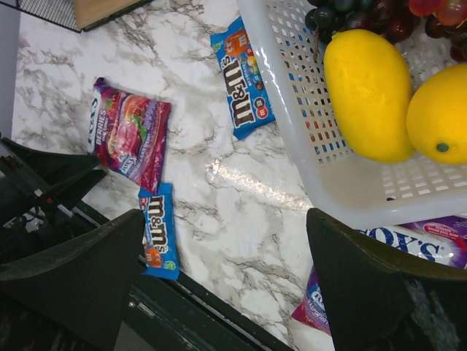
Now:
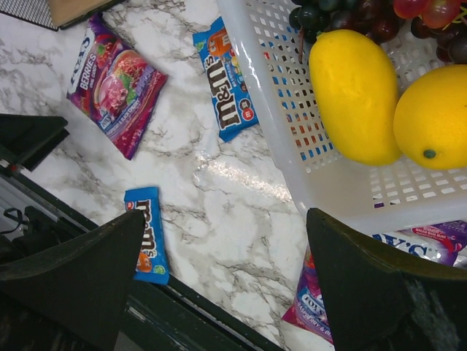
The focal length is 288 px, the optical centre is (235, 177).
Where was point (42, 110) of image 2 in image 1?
[62, 108]
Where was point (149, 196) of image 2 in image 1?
[163, 192]
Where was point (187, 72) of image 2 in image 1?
[204, 72]
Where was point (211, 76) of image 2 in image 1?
[227, 75]
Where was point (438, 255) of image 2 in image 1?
[451, 254]
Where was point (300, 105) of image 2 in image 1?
[315, 103]
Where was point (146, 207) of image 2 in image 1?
[159, 203]
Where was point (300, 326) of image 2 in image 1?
[310, 324]
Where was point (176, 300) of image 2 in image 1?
[186, 296]
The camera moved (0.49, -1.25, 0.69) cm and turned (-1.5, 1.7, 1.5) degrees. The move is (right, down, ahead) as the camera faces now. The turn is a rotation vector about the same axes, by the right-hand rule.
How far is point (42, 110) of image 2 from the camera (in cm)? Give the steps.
In image 1: (62, 108)
Lens distortion: small
Without the rotation = (62, 108) rotated by (1.5, -1.7, -1.5) degrees = (47, 103)
Shift in y = 103 − 110 = -7 px, too small to triangulate
Depth ≈ 50.3 cm
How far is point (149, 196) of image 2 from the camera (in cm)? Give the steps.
In image 1: (163, 192)
Lens distortion: small
Without the rotation = (163, 192) rotated by (1.5, -1.7, -1.5) degrees = (154, 187)
Shift in y = 187 − 196 = -9 px, too small to triangulate
Depth ≈ 40.5 cm
